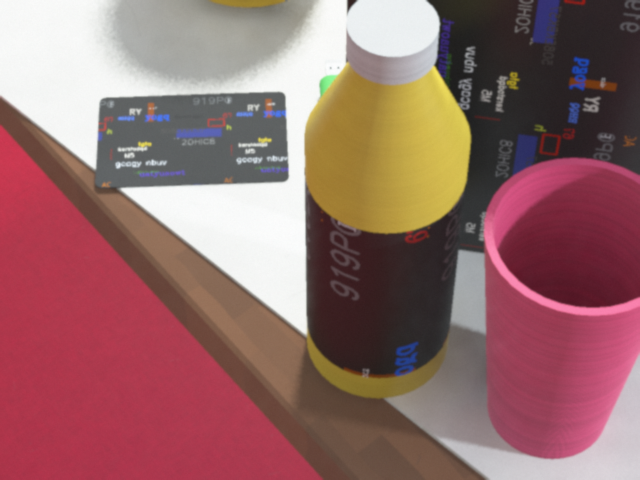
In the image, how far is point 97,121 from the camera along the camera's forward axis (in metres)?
0.730

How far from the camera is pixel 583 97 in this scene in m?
0.597

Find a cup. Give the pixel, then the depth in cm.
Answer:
[571, 262], 60.4 cm

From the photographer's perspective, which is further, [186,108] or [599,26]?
[186,108]

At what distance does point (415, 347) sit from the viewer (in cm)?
61.6

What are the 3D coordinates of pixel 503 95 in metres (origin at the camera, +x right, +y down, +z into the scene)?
(0.069, -0.055, 0.604)

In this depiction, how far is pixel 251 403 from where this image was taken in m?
1.648

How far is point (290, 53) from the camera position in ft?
2.480

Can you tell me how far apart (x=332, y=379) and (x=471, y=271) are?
3.22 inches

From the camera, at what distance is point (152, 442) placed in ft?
5.316

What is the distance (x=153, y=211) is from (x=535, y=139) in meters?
0.177

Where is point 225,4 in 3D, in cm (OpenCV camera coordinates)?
(-4.5, -11.3, 76.7)

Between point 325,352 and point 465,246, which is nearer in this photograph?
point 325,352

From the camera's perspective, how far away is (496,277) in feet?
1.784

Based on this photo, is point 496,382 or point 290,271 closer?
point 496,382

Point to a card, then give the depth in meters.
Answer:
(192, 140), 0.722 meters

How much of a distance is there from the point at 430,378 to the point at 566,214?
9.9 centimetres

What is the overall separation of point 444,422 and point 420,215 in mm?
117

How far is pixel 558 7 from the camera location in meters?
0.564
